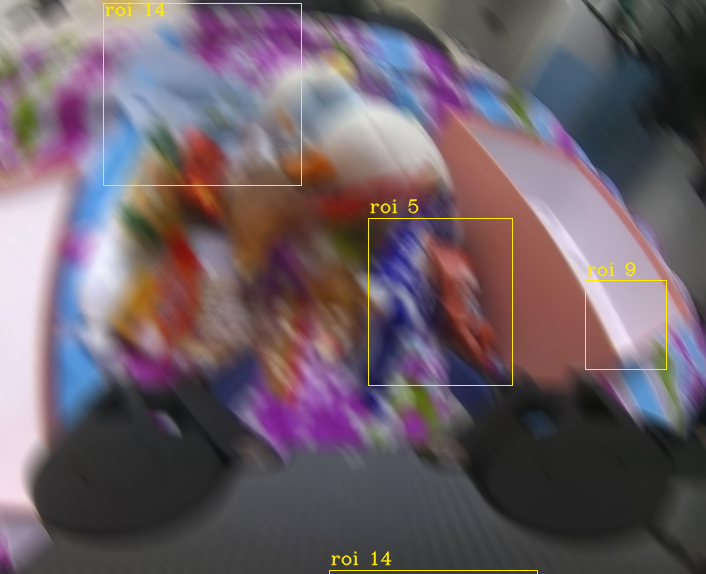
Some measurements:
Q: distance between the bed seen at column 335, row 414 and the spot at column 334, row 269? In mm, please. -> ~110 mm
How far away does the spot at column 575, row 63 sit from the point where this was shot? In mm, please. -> ~1131 mm
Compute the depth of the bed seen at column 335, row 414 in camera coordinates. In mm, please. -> ~219 mm
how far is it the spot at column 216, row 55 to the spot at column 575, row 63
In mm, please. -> ~1733 mm
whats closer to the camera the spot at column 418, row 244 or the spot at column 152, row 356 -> The spot at column 152, row 356
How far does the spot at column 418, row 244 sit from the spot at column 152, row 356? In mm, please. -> ~212 mm
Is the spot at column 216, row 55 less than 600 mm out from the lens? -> Yes
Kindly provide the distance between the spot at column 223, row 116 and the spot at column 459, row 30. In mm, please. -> ~1947 mm
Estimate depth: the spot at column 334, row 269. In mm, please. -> ~258 mm
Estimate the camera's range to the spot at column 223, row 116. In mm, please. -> ~331 mm
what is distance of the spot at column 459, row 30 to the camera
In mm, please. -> ~1517 mm
